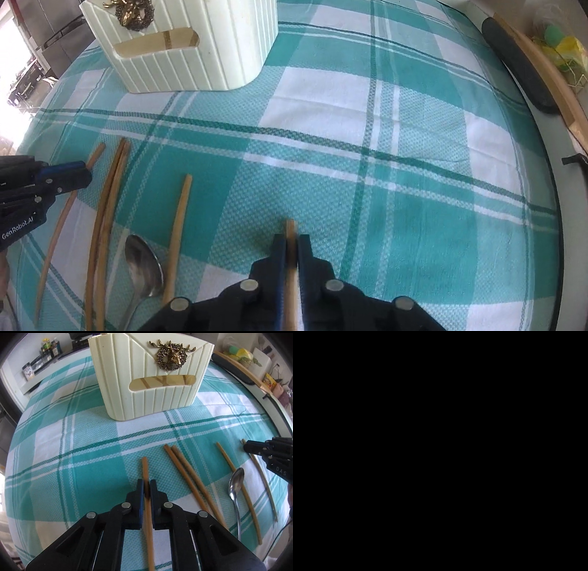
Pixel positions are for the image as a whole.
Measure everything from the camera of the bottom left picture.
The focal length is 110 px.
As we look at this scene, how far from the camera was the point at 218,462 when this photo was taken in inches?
5.47

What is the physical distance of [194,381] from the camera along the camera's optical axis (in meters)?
0.130

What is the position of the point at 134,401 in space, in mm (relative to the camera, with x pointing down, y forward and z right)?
(-68, 133, -14)

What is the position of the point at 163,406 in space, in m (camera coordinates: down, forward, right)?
(-0.074, 0.162, 0.027)

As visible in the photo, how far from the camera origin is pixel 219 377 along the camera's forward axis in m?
0.268

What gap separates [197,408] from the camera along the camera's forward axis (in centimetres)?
18.2

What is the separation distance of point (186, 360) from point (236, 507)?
0.204 m

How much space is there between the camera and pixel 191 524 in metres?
0.066

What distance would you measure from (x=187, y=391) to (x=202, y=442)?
0.268 feet

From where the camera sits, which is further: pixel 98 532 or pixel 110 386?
pixel 110 386

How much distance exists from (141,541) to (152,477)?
7.8cm

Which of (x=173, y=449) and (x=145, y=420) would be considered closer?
(x=173, y=449)

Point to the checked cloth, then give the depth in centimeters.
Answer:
(73,446), 14.3 centimeters

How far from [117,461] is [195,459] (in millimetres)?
101

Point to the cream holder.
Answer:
[152, 378]

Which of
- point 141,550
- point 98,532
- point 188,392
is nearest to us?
point 98,532

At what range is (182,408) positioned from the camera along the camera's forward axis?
0.588ft

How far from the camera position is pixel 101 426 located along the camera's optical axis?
0.158 m

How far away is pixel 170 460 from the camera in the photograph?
0.453ft
